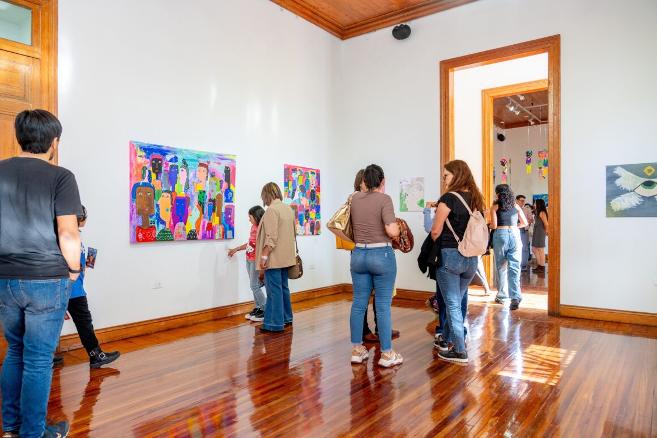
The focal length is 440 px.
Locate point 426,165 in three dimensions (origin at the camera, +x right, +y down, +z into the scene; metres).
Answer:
(1.52, -0.84, 6.89)

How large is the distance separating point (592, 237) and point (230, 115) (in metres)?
4.84

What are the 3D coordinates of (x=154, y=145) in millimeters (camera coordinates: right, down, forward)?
(-1932, -819, 4934)

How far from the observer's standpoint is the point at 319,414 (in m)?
2.75

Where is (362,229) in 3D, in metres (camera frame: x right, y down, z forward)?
(0.27, 0.08, 3.48)

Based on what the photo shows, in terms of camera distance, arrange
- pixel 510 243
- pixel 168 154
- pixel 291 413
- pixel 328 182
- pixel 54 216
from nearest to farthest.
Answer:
pixel 54 216 → pixel 291 413 → pixel 168 154 → pixel 510 243 → pixel 328 182

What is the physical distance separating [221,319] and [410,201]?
3413 mm

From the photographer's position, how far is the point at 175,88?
17.0ft

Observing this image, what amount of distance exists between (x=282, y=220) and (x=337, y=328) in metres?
1.37

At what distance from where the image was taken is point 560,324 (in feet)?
16.9

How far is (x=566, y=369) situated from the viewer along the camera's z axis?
3541mm

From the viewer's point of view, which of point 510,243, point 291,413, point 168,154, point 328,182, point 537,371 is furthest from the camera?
point 328,182

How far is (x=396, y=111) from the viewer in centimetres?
722

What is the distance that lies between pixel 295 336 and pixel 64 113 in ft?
10.3

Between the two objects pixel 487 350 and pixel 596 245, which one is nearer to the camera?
pixel 487 350

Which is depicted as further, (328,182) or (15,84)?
(328,182)

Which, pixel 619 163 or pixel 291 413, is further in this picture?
pixel 619 163

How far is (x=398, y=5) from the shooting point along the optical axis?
22.7 feet

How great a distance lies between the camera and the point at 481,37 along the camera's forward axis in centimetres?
642

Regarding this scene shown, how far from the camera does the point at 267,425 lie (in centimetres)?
260

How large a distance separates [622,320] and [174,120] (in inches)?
227

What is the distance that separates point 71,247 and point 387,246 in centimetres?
216

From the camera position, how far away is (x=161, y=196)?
496 cm
